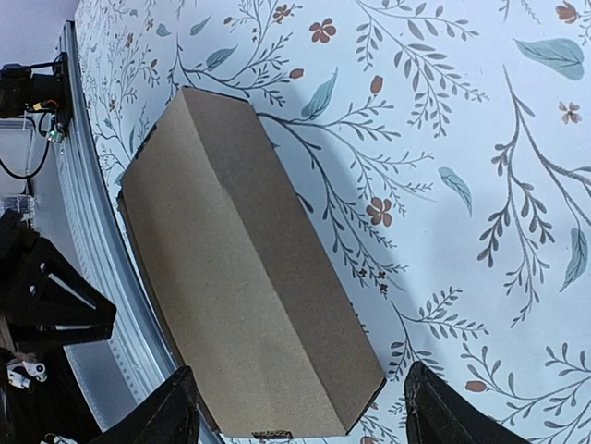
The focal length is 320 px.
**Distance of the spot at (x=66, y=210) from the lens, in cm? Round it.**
43 cm.

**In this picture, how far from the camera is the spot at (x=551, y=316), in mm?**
104 mm.

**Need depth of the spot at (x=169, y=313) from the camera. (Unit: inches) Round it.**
7 in.

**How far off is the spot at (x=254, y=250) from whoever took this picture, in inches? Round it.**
5 in.

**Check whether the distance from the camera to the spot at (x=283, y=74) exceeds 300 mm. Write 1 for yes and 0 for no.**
0

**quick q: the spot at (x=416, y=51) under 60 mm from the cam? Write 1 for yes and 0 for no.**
0

